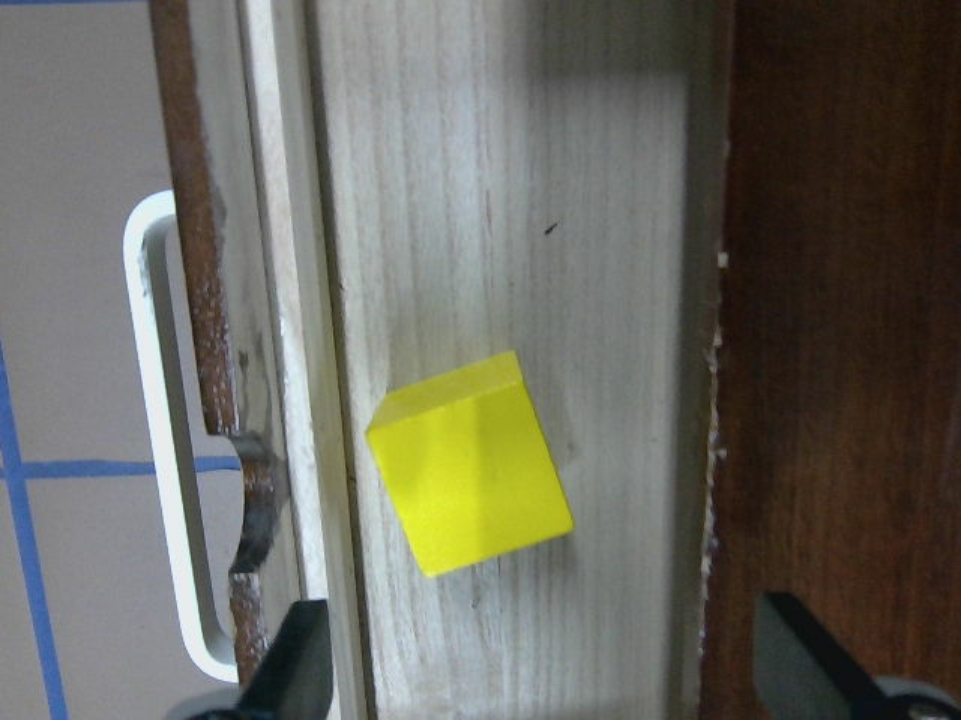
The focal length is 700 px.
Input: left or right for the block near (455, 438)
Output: left
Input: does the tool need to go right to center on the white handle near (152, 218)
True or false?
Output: false
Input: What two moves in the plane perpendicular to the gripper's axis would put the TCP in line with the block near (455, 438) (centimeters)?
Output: left 2.1, up 3.1
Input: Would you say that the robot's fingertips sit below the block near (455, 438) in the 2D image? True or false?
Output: true
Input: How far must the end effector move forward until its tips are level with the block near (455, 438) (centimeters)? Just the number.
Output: 4.5
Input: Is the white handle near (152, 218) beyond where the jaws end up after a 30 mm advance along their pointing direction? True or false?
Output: true
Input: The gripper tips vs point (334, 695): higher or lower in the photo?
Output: higher
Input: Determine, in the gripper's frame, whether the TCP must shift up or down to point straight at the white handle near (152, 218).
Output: up
